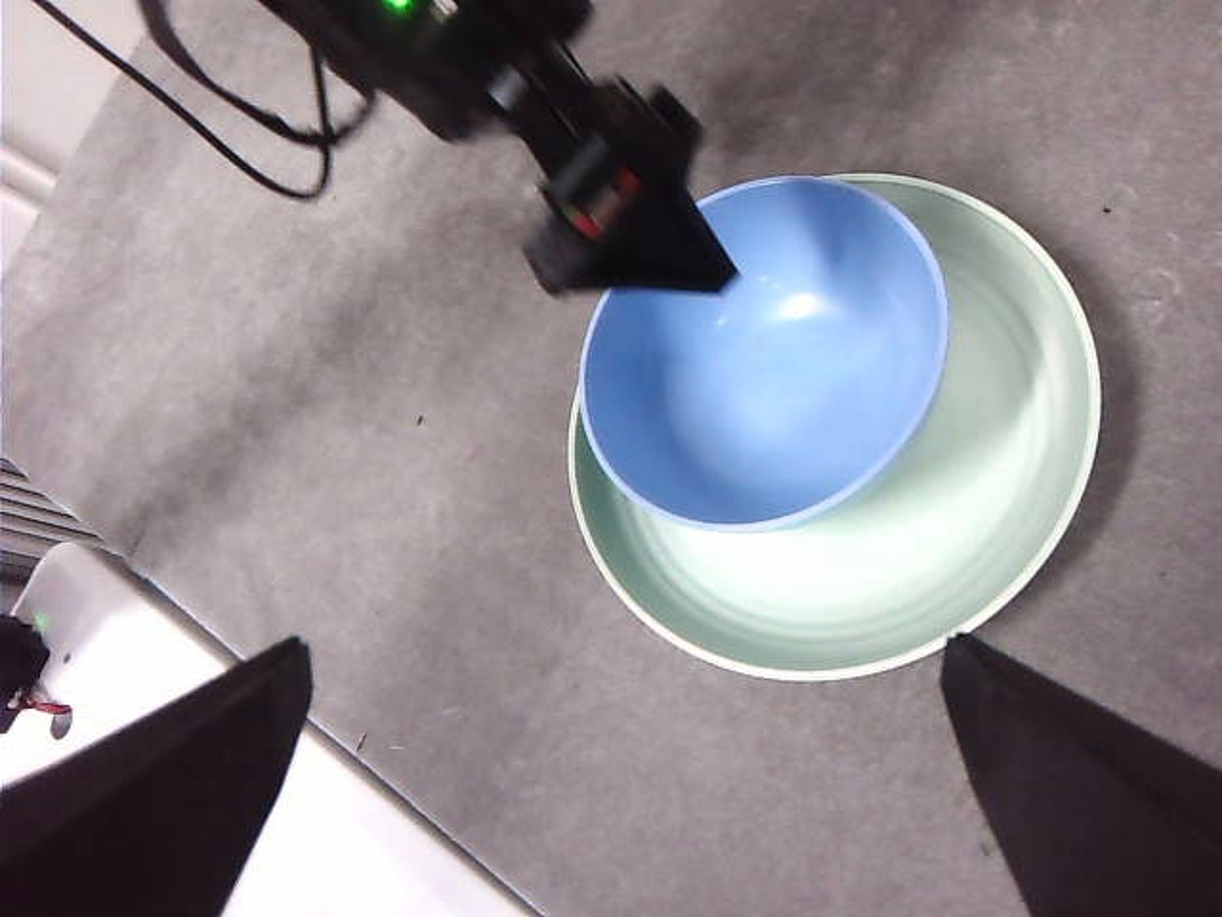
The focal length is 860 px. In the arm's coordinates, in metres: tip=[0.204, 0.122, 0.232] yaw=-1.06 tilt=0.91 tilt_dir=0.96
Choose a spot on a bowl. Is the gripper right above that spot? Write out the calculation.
Bowl: at (764, 354)
Where the gripper would land: (926, 767)
Error right in the picture ~ -0.040 m
Error up in the picture ~ 0.162 m
Picture right, in the arm's axes = (cos(yaw), sin(yaw)) = (cos(-1.06), sin(-1.06)) = (0.489, -0.872)
Picture up, in the arm's axes = (-sin(yaw), cos(yaw)) = (0.872, 0.489)
Move = error right * picture right + error up * picture up = -0.040 * (0.489, -0.872) + 0.162 * (0.872, 0.489) = (0.122, 0.114) m
New position = tip + move = (0.204, 0.122) + (0.122, 0.114) = (0.326, 0.236) m
Distance to move = sqrt(0.122**2 + 0.114**2) = 0.167 m
Lined up (within 0.02 m)? 0.167 >= 0.02, so no
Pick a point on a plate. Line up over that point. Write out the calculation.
Plate: at (915, 554)
Where the gripper would land: (926, 767)
Error right in the picture ~ 0.007 m
Error up in the picture ~ 0.072 m
Picture right, in the arm's axes = (cos(yaw), sin(yaw)) = (cos(-1.06), sin(-1.06)) = (0.489, -0.872)
Picture up, in the arm's axes = (-sin(yaw), cos(yaw)) = (0.872, 0.489)
Move = error right * picture right + error up * picture up = 0.007 * (0.489, -0.872) + 0.072 * (0.872, 0.489) = (0.066, 0.029) m
New position = tip + move = (0.204, 0.122) + (0.066, 0.029) = (0.270, 0.151) m
Distance to move = sqrt(0.066**2 + 0.029**2) = 0.072 m
Already lined up (within 0.02 m)? 0.072 >= 0.02, so no
